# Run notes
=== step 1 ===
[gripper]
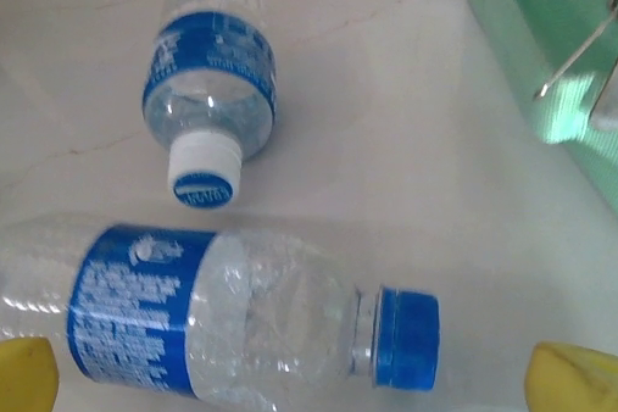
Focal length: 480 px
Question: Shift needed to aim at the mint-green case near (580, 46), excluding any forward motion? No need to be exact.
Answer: 9 centimetres to the right, 5 centimetres up

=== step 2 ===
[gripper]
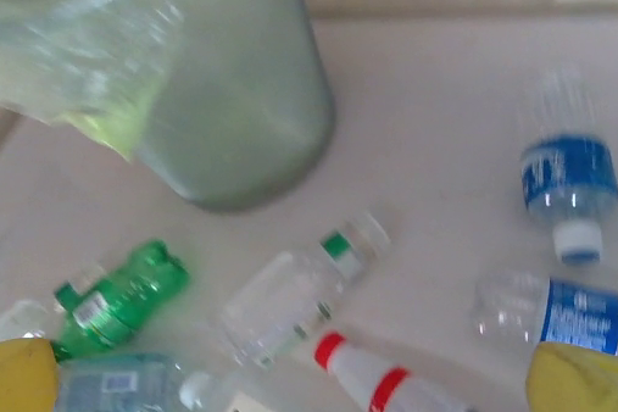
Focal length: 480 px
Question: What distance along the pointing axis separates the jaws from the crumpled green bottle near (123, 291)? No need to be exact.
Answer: 28 centimetres

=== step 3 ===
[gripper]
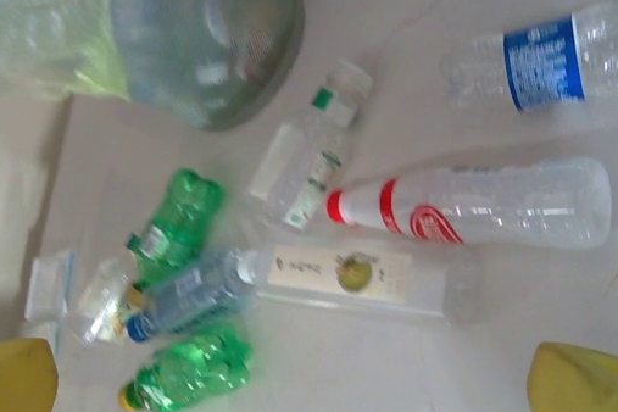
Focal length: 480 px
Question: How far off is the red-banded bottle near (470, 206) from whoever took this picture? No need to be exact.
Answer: 31 centimetres

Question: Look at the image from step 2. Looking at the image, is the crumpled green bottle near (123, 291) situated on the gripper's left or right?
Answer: left

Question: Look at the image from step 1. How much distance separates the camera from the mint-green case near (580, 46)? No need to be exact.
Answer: 15 centimetres

